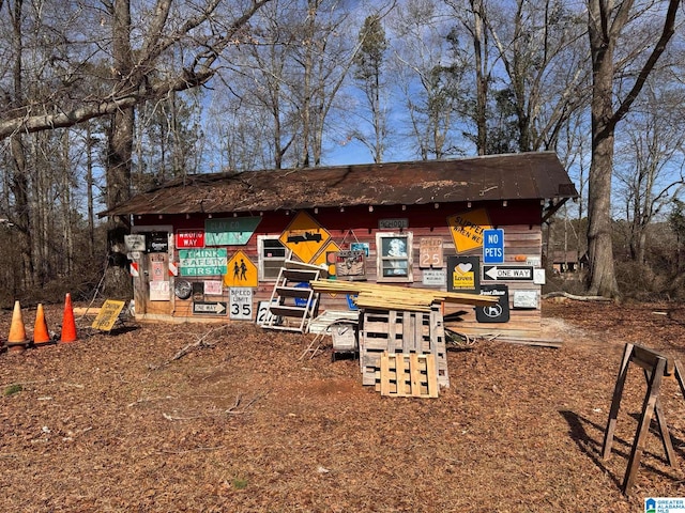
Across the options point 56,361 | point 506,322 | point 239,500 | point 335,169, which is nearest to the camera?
point 239,500

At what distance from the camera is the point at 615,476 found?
12.8ft

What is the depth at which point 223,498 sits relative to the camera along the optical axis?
11.7 ft

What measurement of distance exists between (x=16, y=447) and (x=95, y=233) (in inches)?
888

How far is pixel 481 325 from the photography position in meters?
9.69

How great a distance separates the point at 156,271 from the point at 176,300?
0.96 metres

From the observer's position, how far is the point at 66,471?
4047mm

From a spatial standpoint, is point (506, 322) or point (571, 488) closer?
point (571, 488)

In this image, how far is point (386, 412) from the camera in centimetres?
550

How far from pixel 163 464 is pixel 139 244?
8825 millimetres

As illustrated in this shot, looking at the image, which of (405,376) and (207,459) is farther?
(405,376)

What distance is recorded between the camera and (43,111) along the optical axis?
416 inches

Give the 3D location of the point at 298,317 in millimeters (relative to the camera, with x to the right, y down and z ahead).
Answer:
(-1088, 1508, 10781)

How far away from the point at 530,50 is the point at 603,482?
22631 mm

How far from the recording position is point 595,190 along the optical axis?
50.1 ft

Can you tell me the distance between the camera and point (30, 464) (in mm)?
4215

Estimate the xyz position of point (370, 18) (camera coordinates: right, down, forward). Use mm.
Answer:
(1561, -13108, 24219)

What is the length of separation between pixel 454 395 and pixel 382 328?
146cm

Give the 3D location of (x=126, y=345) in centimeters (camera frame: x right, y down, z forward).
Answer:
(-451, 187, 920)

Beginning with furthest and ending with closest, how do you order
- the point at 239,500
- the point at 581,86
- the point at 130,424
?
the point at 581,86, the point at 130,424, the point at 239,500

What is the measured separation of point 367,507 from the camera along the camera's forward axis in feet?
11.3

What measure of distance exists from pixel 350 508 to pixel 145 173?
24.1 m
